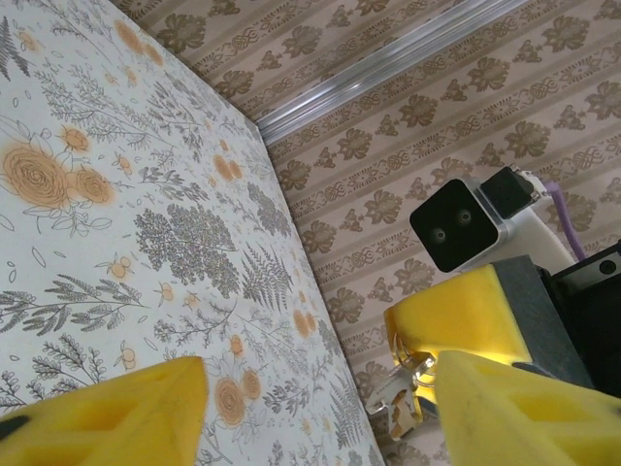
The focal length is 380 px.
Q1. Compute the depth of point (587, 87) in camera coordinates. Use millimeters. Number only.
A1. 625

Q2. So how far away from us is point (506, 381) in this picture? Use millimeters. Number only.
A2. 73

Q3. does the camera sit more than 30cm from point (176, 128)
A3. Yes

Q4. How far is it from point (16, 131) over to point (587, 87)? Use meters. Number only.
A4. 0.775

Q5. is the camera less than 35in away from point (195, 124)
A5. Yes

